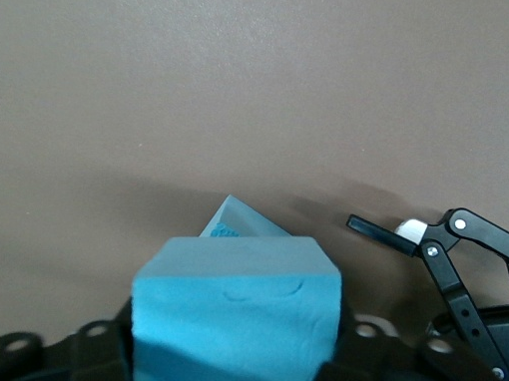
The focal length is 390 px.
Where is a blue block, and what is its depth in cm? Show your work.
Pixel: (241, 308)
Endpoints: (133, 308), (339, 308)
Size in pixels = 339 - 133 = 206 px
Real size ≈ 5.8 cm
Distance from the camera = focal length × real size / size in pixels = 390 × 5.8 / 206 = 11.0 cm
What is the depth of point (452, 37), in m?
0.233
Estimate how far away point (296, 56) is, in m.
0.232
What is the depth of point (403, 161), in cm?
23.9
